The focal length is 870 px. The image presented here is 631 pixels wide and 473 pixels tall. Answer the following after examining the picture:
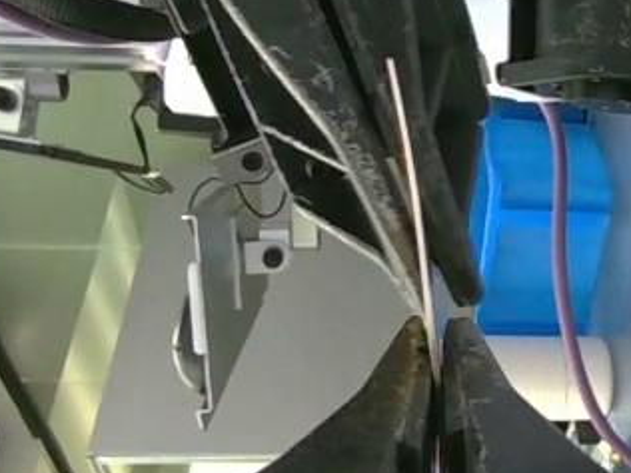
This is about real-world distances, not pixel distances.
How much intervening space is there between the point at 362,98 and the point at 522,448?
0.108 m

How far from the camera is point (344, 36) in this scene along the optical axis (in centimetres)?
18.5

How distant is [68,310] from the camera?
4277mm

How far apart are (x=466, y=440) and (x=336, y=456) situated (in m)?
0.014

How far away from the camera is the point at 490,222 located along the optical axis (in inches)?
30.17

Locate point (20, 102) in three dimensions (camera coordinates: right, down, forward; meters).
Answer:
(-0.278, -0.129, 0.878)

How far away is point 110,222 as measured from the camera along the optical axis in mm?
3987

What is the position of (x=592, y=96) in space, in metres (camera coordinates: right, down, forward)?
(0.136, -0.069, 0.408)

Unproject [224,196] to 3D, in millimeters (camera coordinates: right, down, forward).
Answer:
(-89, -41, 906)

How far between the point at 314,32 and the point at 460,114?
0.197 ft

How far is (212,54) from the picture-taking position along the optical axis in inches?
9.06

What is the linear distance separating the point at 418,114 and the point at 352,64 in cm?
2.1

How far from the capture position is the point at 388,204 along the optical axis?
0.171 meters

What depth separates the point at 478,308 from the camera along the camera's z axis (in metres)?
0.820

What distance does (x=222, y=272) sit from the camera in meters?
0.863

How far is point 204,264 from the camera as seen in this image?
799 mm
